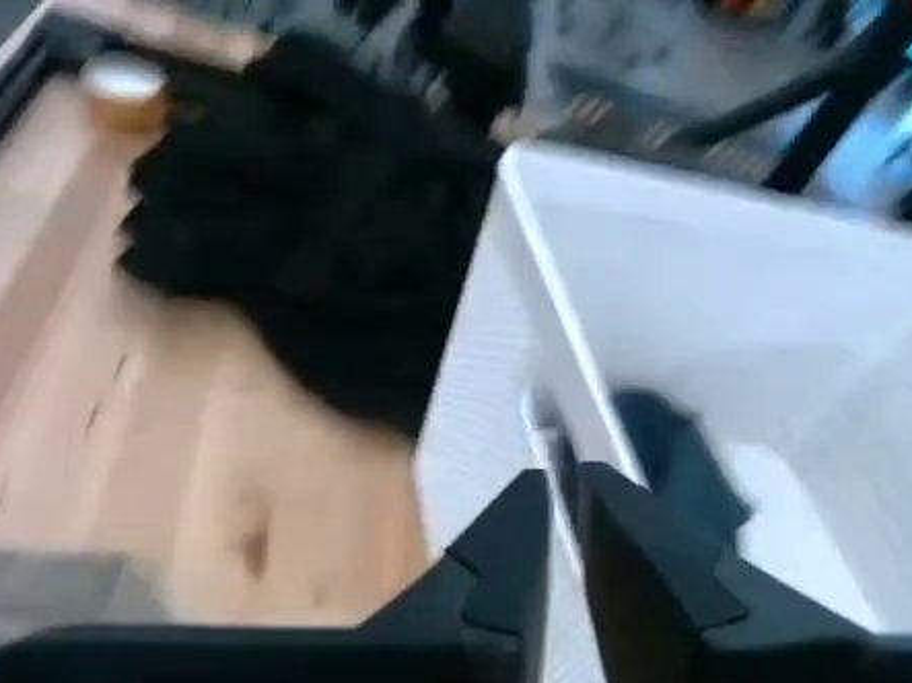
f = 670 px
how far left-right is the bin at (836,309) relative to the hand
(Unit: centimeters) A rough figure will do. right by 22 cm
how far ahead of the gripper tips is the bin at (836,309) along its axis
(Unit: centimeters) A rough figure will do. 36 cm
